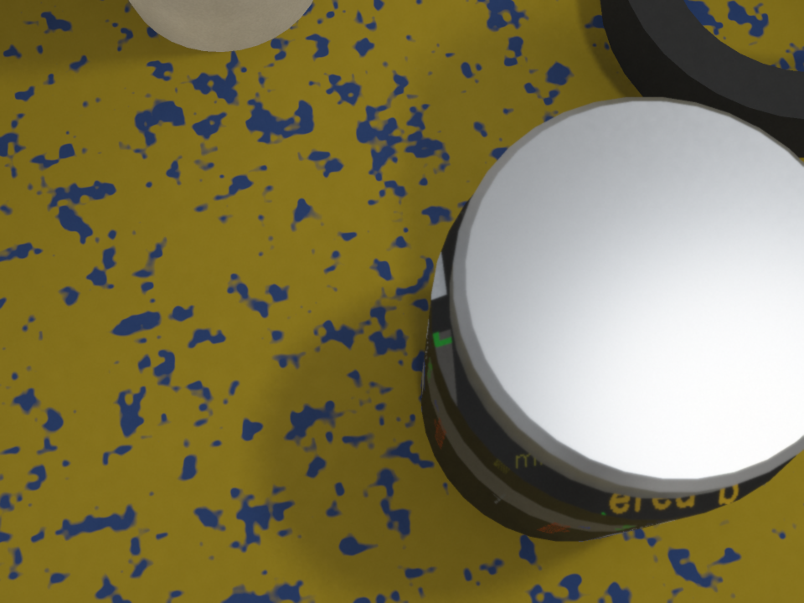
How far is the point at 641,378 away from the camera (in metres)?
0.151

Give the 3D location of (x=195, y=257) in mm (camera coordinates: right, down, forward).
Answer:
(-59, -13, 270)

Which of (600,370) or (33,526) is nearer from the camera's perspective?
(600,370)

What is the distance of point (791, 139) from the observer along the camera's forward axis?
26.9 centimetres

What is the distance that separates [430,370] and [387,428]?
2.61 inches

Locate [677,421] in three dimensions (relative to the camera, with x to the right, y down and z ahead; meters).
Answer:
(0.044, 0.019, 0.149)

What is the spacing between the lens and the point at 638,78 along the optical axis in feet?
0.927

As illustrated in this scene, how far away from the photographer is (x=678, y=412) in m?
0.150

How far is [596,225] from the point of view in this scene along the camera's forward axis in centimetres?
15.9

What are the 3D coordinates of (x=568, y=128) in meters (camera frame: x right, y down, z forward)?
(0.029, -0.030, 0.164)

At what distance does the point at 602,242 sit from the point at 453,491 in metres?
0.113

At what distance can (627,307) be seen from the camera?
0.508 feet

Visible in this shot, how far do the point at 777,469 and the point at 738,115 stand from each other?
0.130 metres

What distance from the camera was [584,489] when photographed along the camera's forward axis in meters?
0.163

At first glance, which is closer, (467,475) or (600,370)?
(600,370)

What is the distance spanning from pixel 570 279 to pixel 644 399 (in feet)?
0.075

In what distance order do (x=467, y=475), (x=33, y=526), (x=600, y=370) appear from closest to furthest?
(x=600, y=370)
(x=467, y=475)
(x=33, y=526)

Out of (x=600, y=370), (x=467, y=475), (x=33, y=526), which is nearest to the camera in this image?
(x=600, y=370)

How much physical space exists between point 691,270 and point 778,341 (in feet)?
0.059

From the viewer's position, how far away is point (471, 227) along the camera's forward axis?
0.159 m

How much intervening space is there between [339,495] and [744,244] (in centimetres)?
13.4

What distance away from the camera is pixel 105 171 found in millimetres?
278

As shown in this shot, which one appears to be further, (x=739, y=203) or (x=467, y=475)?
(x=467, y=475)
